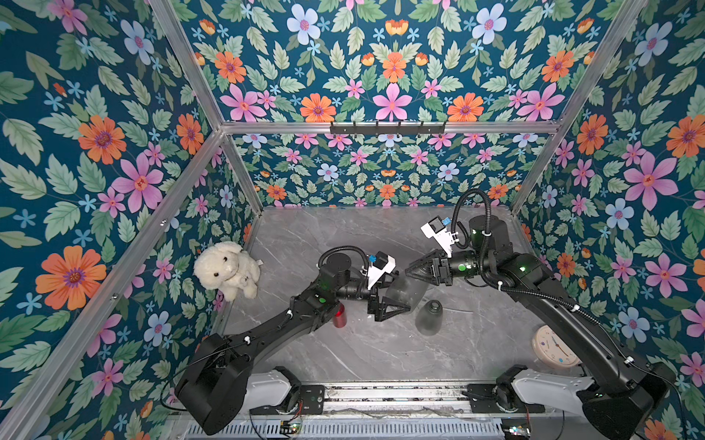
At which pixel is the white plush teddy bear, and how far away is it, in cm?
(226, 267), 83.6 cm
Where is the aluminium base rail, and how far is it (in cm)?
(326, 401), 76.2 cm
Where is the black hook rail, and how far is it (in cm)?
(355, 129), 94.3 cm
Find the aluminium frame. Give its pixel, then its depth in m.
(72, 341), 0.479 m
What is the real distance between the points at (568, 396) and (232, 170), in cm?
121.3
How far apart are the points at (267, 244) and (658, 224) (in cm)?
121.2
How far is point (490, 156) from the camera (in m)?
1.067
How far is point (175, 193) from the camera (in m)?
0.728
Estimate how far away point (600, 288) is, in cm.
82.0
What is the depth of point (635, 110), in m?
0.697
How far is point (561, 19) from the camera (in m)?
0.725
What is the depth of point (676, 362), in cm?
61.5
